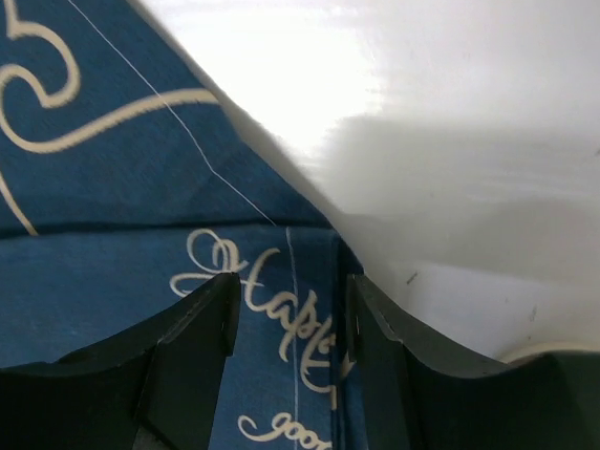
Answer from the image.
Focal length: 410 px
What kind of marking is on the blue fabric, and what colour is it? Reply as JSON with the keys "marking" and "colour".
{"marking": "looping cursive-style lettering", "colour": "cream"}
what is distance of point x=392, y=63 to the camera
Use centimetres. Reply in plain English.
Roughly 13.8 cm.
Is point x=120, y=351 nearer than 15 cm to the camera or not?
yes
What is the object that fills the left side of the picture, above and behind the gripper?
A folded piece of cloth
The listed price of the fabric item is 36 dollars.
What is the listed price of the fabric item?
36 dollars
If you measured straight from the navy cloth seen at x=88, y=286 to point x=370, y=61 with a ruler, what would you get in centimetres? Reply in plain English.
approx 15.7 cm
Please tell me the depth of the navy cloth seen at x=88, y=286 as seen from the camera. Use centimetres. Reply in plain English.
19.1 cm or so.
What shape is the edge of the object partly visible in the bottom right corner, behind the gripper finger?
Its visible edge is curved.
